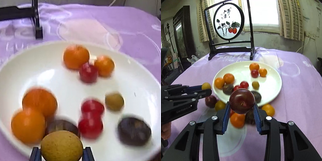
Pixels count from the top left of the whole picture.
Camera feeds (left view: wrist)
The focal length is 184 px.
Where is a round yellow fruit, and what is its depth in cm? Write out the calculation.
Position in the image: (61, 149)
Edge pixels: (41, 154), (81, 144)
Size in the image = sqrt((81 - 41)**2 + (154 - 144)**2) = 41 px
Physical size ~ 2.6 cm
Depth = focal length * physical size / size in the image = 184 * 2.6 / 41 = 11.7 cm
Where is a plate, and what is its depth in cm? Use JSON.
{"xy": [16, 78], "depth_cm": 27.8}
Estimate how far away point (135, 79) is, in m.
0.301
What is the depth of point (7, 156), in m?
0.206
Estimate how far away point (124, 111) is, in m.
0.261
